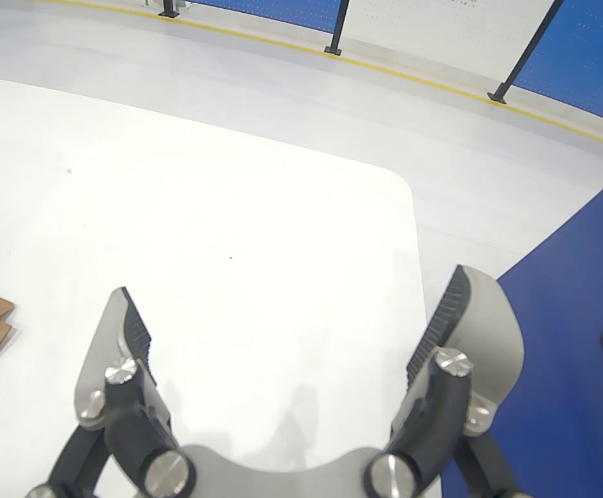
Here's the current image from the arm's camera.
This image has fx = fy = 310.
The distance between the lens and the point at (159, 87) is 6.1 feet.
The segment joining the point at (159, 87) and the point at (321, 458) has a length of 7.3 feet.
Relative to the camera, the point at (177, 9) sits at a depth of 8.8 feet.
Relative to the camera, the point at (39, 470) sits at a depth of 0.6 feet.
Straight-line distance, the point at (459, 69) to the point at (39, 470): 11.3 feet.
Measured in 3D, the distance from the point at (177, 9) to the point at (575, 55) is 10.9 feet.
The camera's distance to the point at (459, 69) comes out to 9.0 feet.
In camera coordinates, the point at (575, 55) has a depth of 8.0 feet.
